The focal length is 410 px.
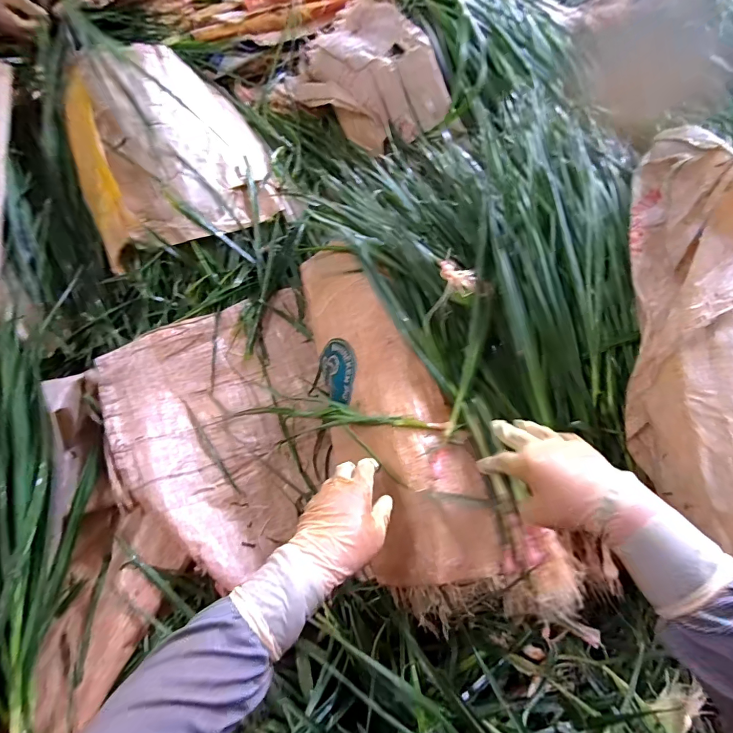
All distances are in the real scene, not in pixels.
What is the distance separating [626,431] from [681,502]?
0.275 feet

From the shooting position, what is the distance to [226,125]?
844 mm

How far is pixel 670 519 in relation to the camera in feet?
0.973

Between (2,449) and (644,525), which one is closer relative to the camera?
(644,525)

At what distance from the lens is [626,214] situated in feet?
1.710

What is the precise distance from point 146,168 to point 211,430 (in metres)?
0.467

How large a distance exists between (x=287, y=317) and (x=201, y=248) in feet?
0.608

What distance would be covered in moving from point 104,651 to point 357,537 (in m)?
0.415

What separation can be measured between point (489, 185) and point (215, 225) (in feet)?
1.550

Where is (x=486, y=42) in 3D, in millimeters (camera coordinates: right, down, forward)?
(201, -547, 692)

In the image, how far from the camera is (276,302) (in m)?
0.759

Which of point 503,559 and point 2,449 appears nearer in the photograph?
point 503,559

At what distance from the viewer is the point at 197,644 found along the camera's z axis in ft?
0.908

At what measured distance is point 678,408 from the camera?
1.331 ft

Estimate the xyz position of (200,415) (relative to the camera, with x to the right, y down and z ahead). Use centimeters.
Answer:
(-26.1, 7.7, 64.7)

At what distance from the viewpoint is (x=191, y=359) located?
691 mm

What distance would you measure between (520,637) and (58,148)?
3.483ft

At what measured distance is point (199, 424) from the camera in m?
0.643

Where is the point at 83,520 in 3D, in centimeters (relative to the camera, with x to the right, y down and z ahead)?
(-40.0, 21.7, 58.0)

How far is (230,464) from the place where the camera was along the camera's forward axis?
0.623m

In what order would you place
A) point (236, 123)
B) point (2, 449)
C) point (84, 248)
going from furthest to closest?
1. point (236, 123)
2. point (84, 248)
3. point (2, 449)

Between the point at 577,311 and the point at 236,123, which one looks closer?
the point at 577,311

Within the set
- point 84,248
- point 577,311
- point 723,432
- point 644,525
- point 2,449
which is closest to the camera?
point 644,525
